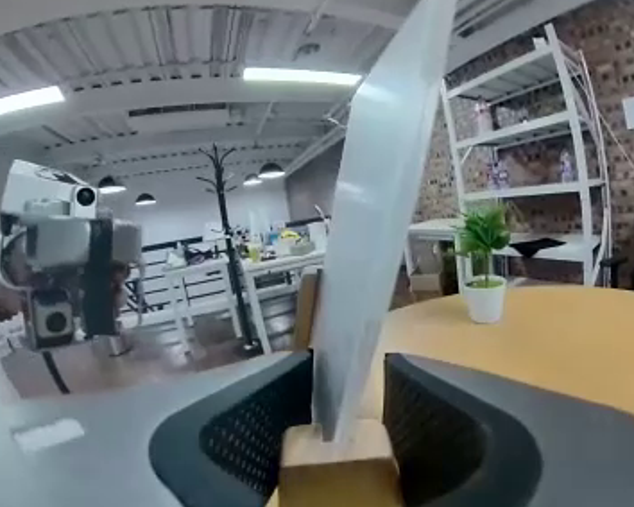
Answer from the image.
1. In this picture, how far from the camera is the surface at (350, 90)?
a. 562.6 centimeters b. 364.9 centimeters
b
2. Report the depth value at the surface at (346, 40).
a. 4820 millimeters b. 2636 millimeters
b
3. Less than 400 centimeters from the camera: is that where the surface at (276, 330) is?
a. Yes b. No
a
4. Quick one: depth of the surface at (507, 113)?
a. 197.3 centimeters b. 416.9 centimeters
a
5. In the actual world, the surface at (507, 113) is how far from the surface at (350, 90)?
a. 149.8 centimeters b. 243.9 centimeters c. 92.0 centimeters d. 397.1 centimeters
b
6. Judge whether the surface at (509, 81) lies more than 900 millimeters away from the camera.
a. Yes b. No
a
